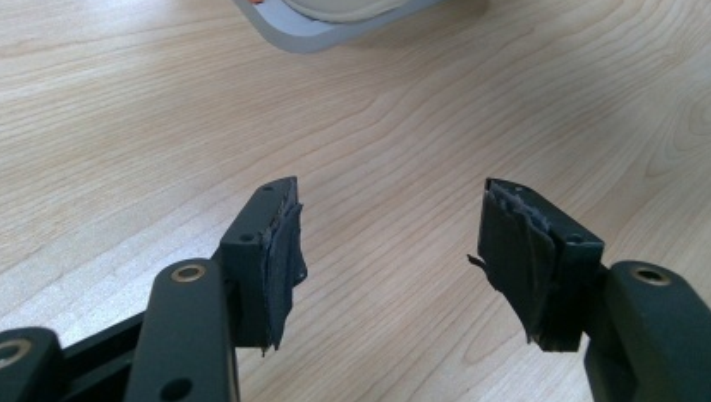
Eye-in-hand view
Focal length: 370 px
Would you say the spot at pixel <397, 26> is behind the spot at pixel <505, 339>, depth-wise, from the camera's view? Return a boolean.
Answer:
True
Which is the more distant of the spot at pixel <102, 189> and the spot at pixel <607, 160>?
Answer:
The spot at pixel <607, 160>.
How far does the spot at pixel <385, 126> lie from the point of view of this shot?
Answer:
About 0.20 meters.
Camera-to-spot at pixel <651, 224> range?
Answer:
About 0.23 meters.
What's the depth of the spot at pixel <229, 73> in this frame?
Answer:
About 0.19 meters.
